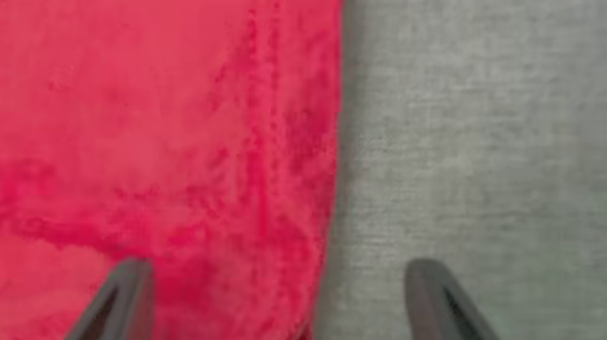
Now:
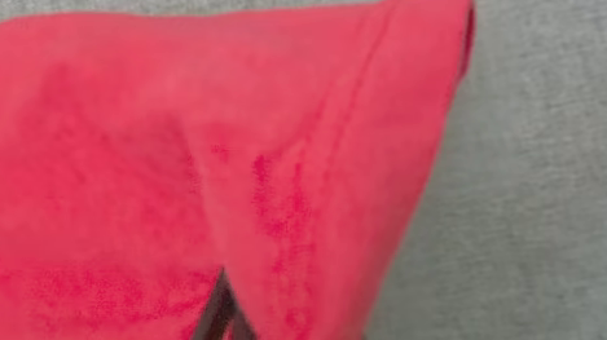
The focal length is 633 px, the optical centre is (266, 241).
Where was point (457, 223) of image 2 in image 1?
out of view
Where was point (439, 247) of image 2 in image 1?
out of view
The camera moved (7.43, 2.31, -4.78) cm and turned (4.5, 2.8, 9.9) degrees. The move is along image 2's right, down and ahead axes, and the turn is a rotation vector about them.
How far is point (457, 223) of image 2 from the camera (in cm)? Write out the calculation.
Match in image 1: out of view, so can't triangulate
Depth ≈ 16.4 cm
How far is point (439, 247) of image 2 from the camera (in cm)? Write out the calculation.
Match in image 1: out of view, so can't triangulate
Depth ≈ 16.4 cm
